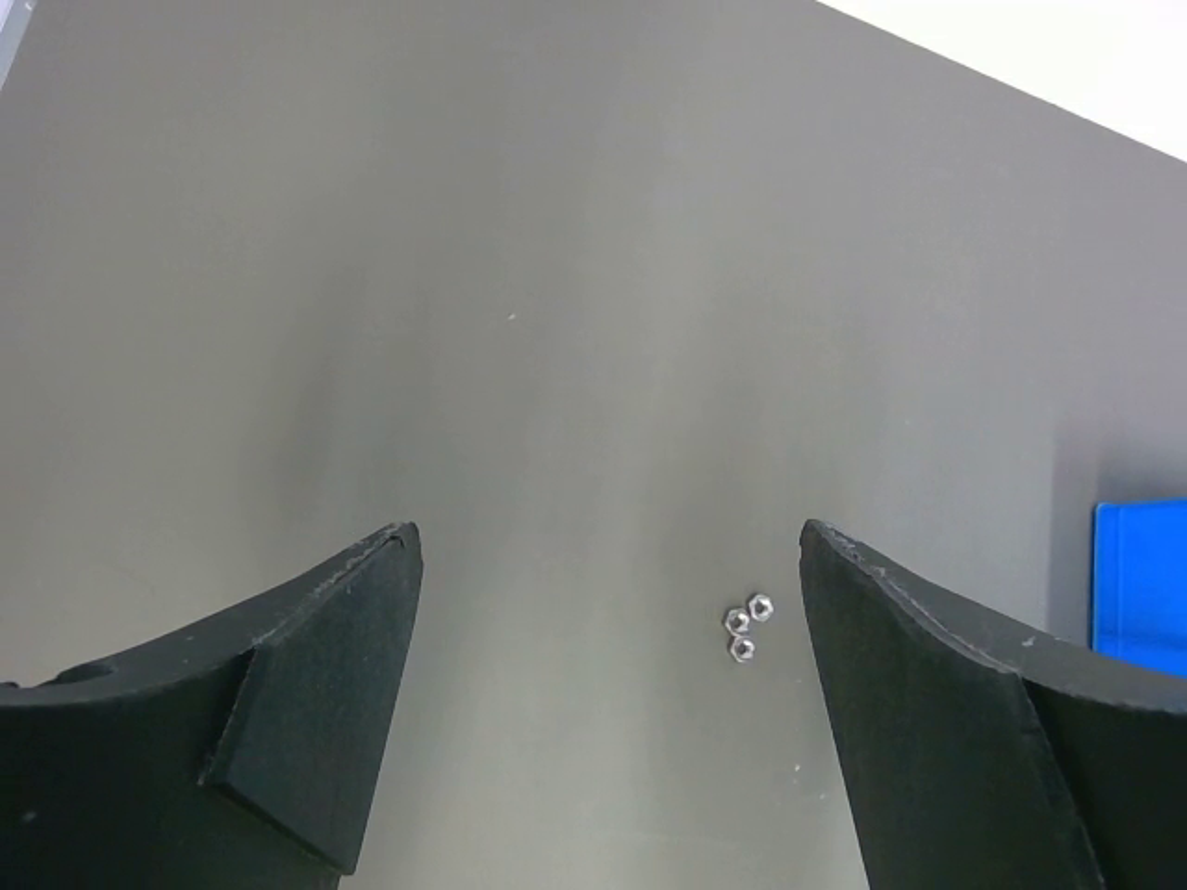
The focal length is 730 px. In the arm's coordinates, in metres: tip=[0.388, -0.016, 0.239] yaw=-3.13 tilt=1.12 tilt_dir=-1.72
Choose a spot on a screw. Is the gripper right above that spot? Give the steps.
Screw: at (744, 648)
Going straight down, the gripper lands at: (475, 581)
Gap right in the picture ≈ 0.145 m
Gap up in the picture ≈ -0.034 m
Picture right, in the arm's axes = (cos(yaw), sin(yaw)) = (cos(-3.13), sin(-3.13)) = (-1.000, -0.012)
Picture up, in the arm's axes = (-sin(yaw), cos(yaw)) = (0.012, -1.000)
Move = gap right · picture right + gap up · picture up = 0.145 · (-1.000, -0.012) + (-0.034) · (0.012, -1.000) = (-0.145, 0.032) m
Goal = tip + move = (0.388, -0.016) + (-0.145, 0.032) = (0.243, 0.016) m
Length of the move = √((-0.145)² + 0.032²) = 0.148 m
Lined up (within 0.02 m)? 0.148 ≥ 0.02, so no
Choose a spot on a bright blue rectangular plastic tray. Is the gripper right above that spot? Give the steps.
Bright blue rectangular plastic tray: at (1139, 575)
Going straight down, the gripper lands at: (475, 581)
Gap right in the picture ≈ 0.397 m
Gap up in the picture ≈ 0.005 m
Picture right, in the arm's axes = (cos(yaw), sin(yaw)) = (cos(-3.13), sin(-3.13)) = (-1.000, -0.012)
Picture up, in the arm's axes = (-sin(yaw), cos(yaw)) = (0.012, -1.000)
Move = gap right · picture right + gap up · picture up = 0.397 · (-1.000, -0.012) + 0.005 · (0.012, -1.000) = (-0.397, -0.010) m
Goal = tip + move = (0.388, -0.016) + (-0.397, -0.010) = (-0.009, -0.026) m
Length of the move = √((-0.397)² + (-0.010)²) = 0.397 m
Lined up (within 0.02 m)? 0.397 ≥ 0.02, so no
